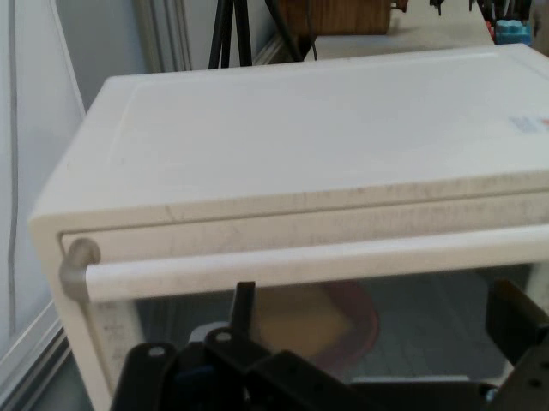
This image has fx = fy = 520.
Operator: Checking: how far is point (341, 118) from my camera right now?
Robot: approximately 485 mm
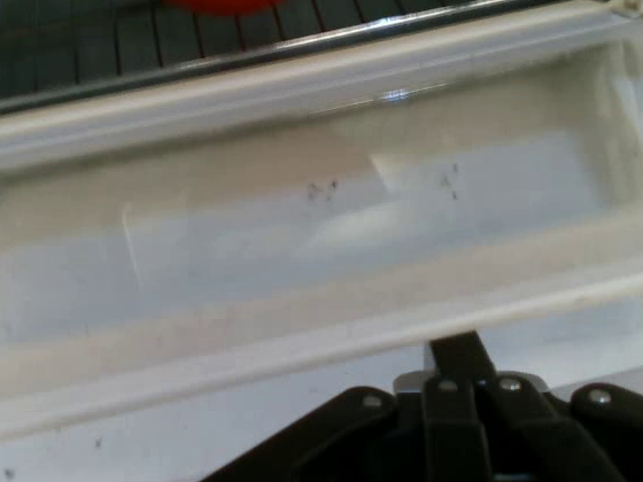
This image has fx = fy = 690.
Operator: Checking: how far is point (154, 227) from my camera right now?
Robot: approximately 353 mm
